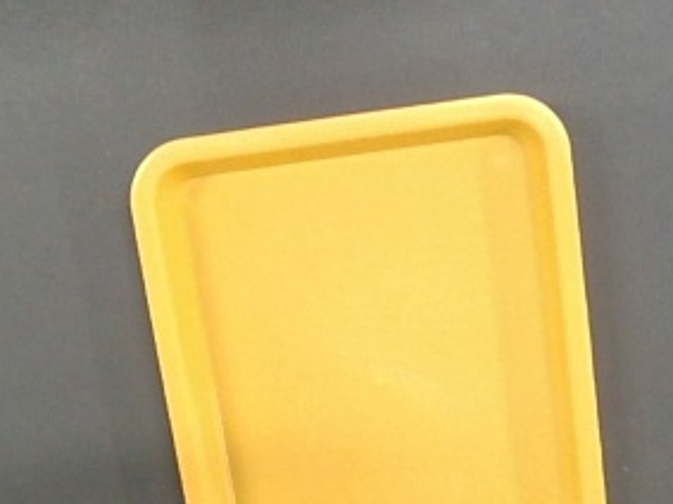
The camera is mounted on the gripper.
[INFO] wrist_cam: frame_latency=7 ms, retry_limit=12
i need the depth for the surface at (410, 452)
598 mm

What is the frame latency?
7 ms

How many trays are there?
Just one

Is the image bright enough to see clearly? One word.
Yes

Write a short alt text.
A shallow yellow tray with rounded corners lies on a plain grey surface.

